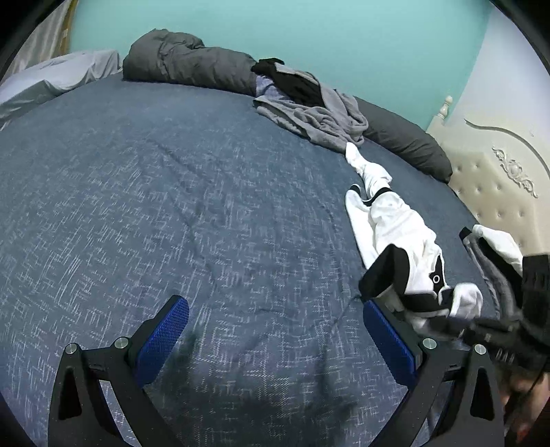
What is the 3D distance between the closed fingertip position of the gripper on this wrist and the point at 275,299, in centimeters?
8.3

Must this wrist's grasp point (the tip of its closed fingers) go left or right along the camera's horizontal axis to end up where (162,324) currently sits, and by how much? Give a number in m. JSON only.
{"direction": "left", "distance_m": 0.052}

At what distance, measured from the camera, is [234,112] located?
54.0cm

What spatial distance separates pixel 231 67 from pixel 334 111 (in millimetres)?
457

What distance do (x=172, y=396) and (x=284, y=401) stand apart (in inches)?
3.52

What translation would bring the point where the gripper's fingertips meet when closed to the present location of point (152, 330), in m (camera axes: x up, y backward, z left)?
(-0.007, 0.057, 0.053)

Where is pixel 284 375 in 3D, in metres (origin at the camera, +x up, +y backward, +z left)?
(-0.122, -0.153, -0.007)

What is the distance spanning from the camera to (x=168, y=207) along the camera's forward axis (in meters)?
0.231

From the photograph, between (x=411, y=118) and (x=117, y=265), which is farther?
(x=411, y=118)

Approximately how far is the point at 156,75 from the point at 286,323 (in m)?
0.975

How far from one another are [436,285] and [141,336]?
0.345 m

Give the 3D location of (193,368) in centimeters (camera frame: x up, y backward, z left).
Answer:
(-10.5, -13.2, 6.5)

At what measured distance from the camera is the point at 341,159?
1.838 feet

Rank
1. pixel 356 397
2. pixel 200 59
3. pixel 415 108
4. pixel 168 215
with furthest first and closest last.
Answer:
pixel 415 108
pixel 200 59
pixel 168 215
pixel 356 397

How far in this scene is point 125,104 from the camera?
40.8cm

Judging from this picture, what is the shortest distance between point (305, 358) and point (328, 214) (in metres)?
0.228

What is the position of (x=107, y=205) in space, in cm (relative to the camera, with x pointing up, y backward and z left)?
(3.3, -19.4, 20.1)

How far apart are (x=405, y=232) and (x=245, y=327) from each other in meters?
0.278

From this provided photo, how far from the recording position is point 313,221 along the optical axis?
311 millimetres

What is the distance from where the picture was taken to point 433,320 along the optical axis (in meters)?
0.150

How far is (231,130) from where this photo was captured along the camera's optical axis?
17.30 inches

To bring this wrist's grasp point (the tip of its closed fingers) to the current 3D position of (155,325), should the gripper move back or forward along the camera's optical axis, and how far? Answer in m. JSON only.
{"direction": "back", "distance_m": 0.054}

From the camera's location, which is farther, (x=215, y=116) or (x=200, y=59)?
(x=200, y=59)

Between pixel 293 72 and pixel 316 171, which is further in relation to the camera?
pixel 293 72

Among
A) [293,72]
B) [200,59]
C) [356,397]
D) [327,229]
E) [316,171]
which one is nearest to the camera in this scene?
[356,397]

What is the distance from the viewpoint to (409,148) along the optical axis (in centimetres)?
89.9

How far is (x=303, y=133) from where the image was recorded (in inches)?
22.37
